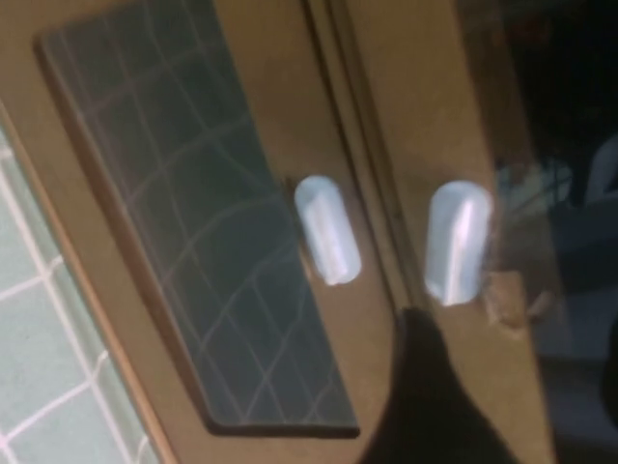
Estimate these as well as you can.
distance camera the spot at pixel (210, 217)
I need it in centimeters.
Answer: Around 22.8 centimeters.
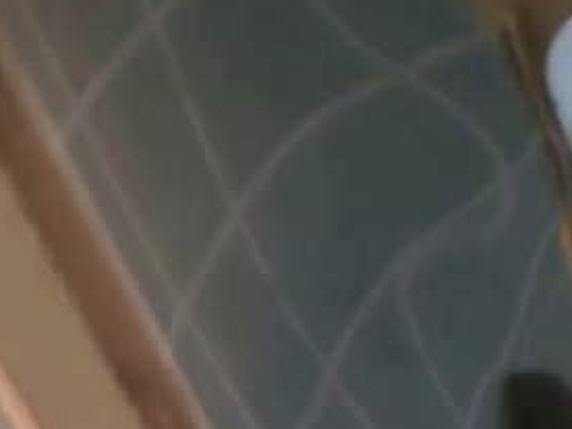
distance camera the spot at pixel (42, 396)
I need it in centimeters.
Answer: Around 21.1 centimeters.
